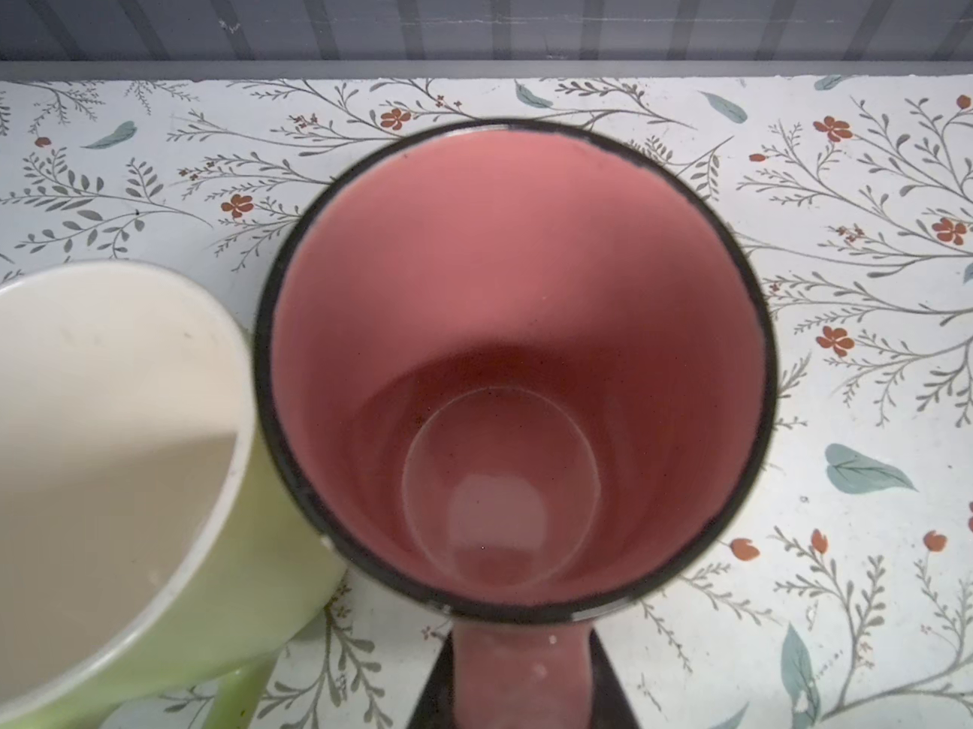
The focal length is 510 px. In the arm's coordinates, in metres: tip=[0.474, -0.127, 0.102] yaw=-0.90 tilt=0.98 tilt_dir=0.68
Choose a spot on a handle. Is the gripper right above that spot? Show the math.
Handle: pixel (521, 670)
Going straight down, the gripper lands at: (515, 659)
Error right in the picture ~ 0.002 m
Error up in the picture ~ -0.001 m
Picture right, in the arm's axes = (cos(yaw), sin(yaw)) = (cos(-0.90), sin(-0.90)) = (0.622, -0.783)
Picture up, in the arm's axes = (-sin(yaw), cos(yaw)) = (0.783, 0.622)
Move = error right * picture right + error up * picture up = 0.002 * (0.622, -0.783) + (-0.001) * (0.783, 0.622) = (0.000, -0.002) m
New position = tip + move = (0.474, -0.127) + (0.000, -0.002) = (0.474, -0.129) m
Distance to move = sqrt(0.000**2 + (-0.002)**2) = 0.002 m
Lined up (within 0.02 m)? 0.002 < 0.02, so yes
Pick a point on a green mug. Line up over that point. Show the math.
Green mug: pixel (60, 551)
Going straight down, the gripper lands at: (515, 659)
Error right in the picture ~ -0.119 m
Error up in the picture ~ 0.025 m
Picture right, in the arm's axes = (cos(yaw), sin(yaw)) = (cos(-0.90), sin(-0.90)) = (0.622, -0.783)
Picture up, in the arm's axes = (-sin(yaw), cos(yaw)) = (0.783, 0.622)
Move = error right * picture right + error up * picture up = -0.119 * (0.622, -0.783) + 0.025 * (0.783, 0.622) = (-0.054, 0.109) m
New position = tip + move = (0.474, -0.127) + (-0.054, 0.109) = (0.420, -0.018) m
Distance to move = sqrt((-0.054)**2 + 0.109**2) = 0.122 m
Already lined up (within 0.02 m)? 0.122 >= 0.02, so no
